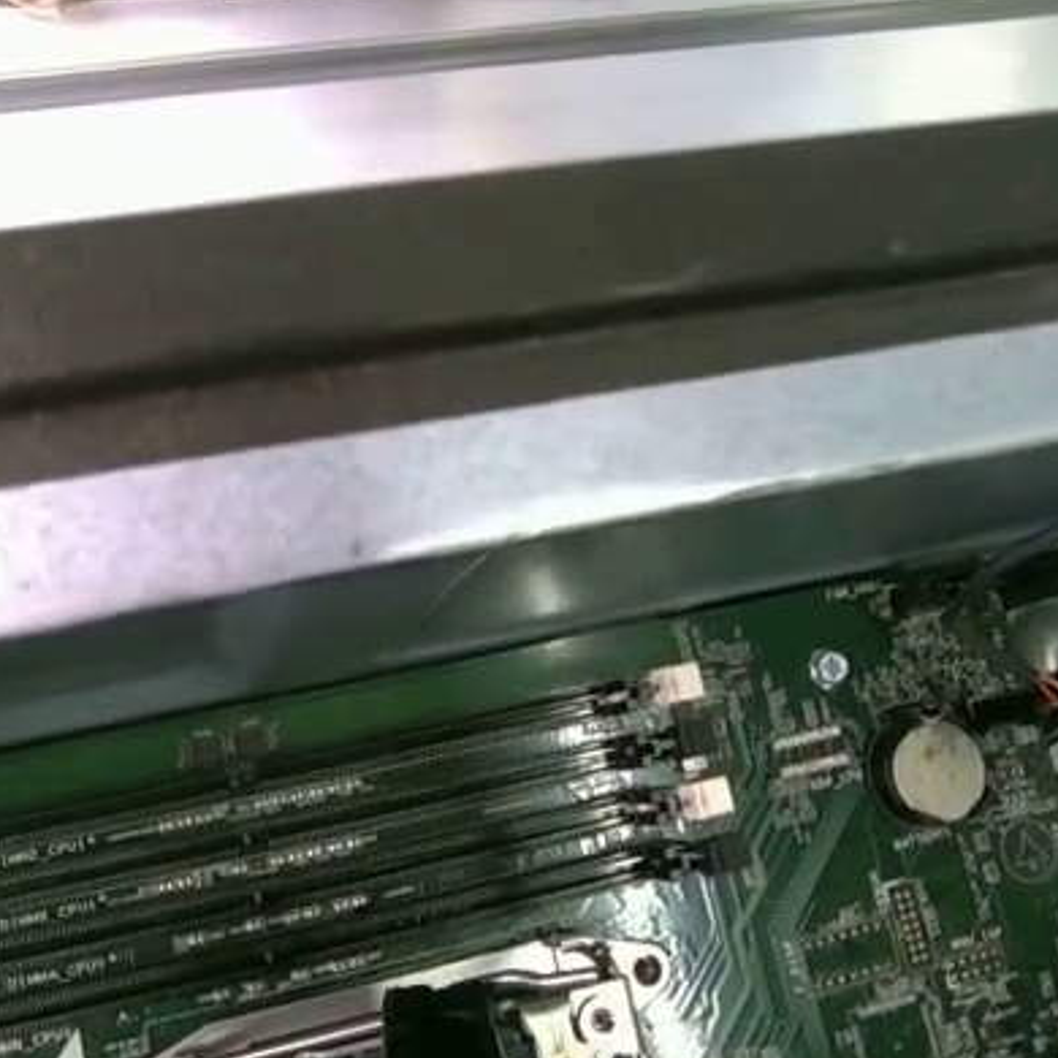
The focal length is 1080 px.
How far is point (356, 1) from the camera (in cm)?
24.7
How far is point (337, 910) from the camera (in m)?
0.192
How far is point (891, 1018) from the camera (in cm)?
20.5
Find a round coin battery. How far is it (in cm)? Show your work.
Pixel: (926, 766)
Edge pixels: (934, 720), (934, 823)
Size in pixels = 823 - 720 = 103 px
Actual size: about 2.0 cm
Distance = focal length * actual size / size in pixels = 1080 * 2.0 / 103 = 21.0 cm
